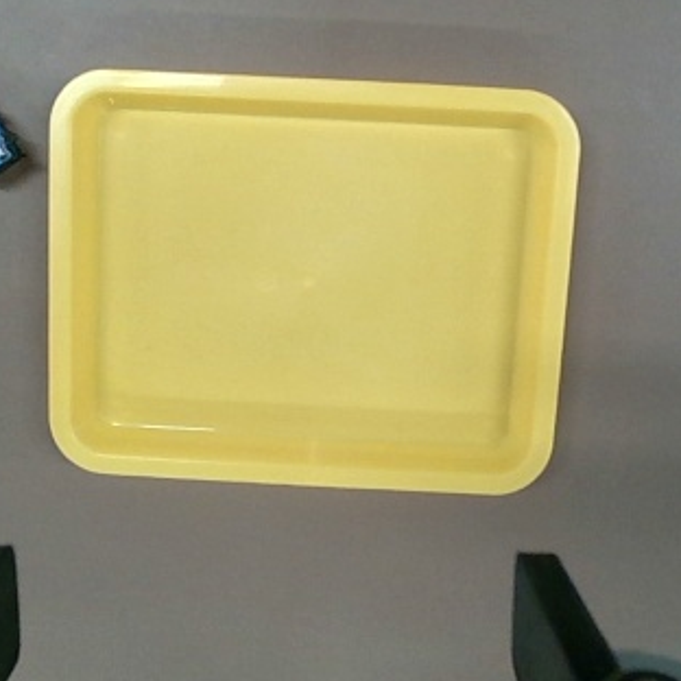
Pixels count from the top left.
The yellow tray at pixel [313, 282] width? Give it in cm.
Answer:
33.5 cm
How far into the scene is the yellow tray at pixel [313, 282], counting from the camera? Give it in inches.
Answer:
22.4 in
